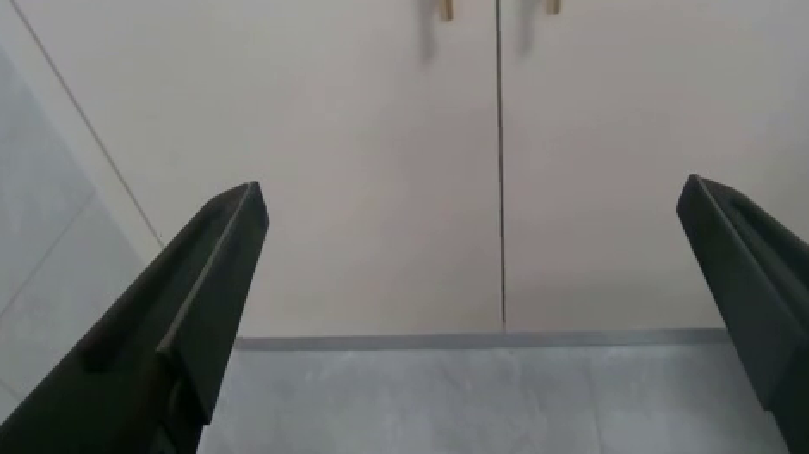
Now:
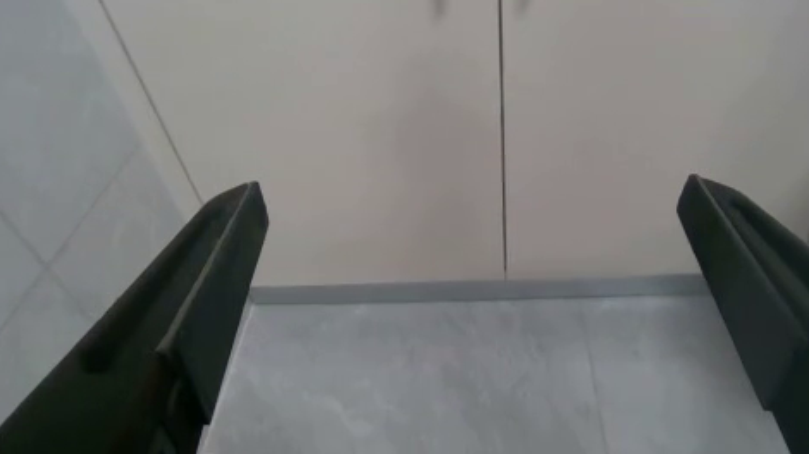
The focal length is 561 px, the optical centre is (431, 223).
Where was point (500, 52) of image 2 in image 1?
[498, 99]
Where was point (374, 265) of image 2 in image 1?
[359, 318]
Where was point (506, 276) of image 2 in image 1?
[505, 328]
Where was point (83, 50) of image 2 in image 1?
[17, 98]
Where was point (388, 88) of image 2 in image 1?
[370, 138]
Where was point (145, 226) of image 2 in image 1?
[99, 287]
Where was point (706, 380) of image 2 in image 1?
[723, 442]
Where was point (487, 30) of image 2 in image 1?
[484, 75]
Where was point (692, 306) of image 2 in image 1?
[706, 354]
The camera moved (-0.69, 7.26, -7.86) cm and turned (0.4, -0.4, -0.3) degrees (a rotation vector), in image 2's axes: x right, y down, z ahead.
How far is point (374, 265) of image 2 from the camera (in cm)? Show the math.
In image 1: (359, 318)
Lens distortion: small
Without the rotation = (359, 318) rotated by (-0.4, 0.4, 0.3) degrees = (362, 322)
Disparity in y = 322 - 265 = 57 px
Pixels from centre = 322 - 223 = 99 px
Depth = (focal length * move down - pixels from centre * move ahead) / disparity = (561 * 7.26 - 99 * (-7.86)) / 57 = (4072.86 - (-778.14)) / 57 = 4851 / 57 = 85.1 cm
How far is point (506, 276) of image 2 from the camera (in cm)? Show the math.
In image 1: (505, 328)
Lens distortion: small
Without the rotation = (505, 328) rotated by (-0.4, 0.4, 0.3) degrees = (509, 333)
Disparity in y = 333 - 276 = 57 px
Pixels from centre = 333 - 223 = 110 px
Depth = (focal length * move down - pixels from centre * move ahead) / disparity = (561 * 7.26 - 110 * (-7.86)) / 57 = (4072.86 - (-864.6)) / 57 = 4937.46 / 57 = 86.6 cm
